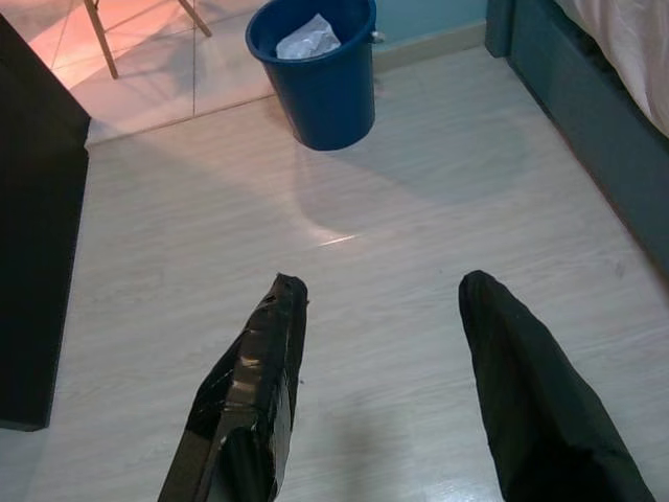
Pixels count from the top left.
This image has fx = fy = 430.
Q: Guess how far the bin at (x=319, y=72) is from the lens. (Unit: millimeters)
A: The depth is 883mm.
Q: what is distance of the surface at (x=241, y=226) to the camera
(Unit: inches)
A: The surface at (x=241, y=226) sits about 40.3in away.
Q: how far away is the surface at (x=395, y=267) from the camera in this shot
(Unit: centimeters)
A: 89.0cm, roughly.
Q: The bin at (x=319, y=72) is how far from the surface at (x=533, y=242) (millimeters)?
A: roughly 556mm
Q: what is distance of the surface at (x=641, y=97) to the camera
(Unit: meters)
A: About 0.673m.
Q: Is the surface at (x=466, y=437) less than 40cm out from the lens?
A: No.
